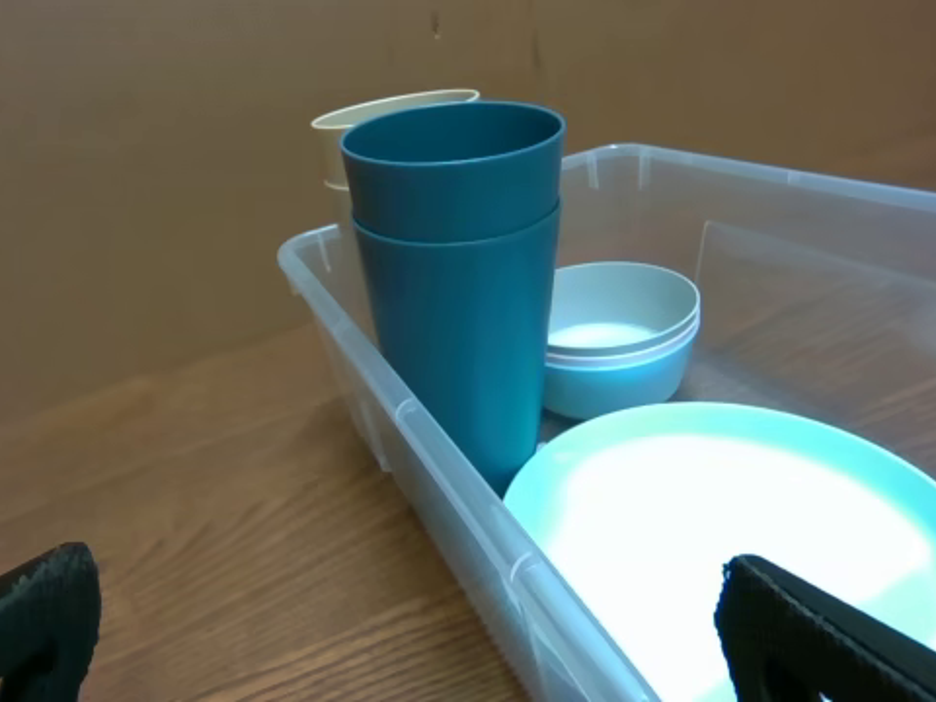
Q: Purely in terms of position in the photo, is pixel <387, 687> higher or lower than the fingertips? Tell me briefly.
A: Pixel <387, 687> is lower in the photo.
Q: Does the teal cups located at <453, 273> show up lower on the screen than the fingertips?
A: No.
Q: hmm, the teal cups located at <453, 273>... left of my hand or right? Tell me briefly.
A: Hmm, right.
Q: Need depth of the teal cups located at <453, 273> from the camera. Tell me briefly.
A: Close to 24.1 centimetres.
